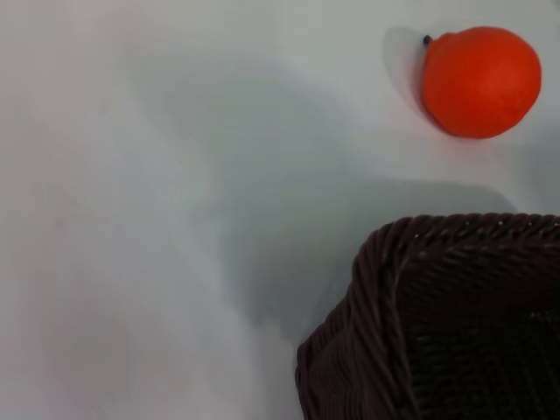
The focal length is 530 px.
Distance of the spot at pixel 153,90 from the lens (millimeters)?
~290 millimeters.

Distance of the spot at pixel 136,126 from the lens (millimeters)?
~283 millimeters.

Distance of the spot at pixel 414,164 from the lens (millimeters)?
~308 millimeters.

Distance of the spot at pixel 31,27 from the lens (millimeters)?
~281 millimeters.

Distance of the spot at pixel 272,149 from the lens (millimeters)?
~292 millimeters.

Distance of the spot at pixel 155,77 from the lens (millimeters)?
~292 millimeters.

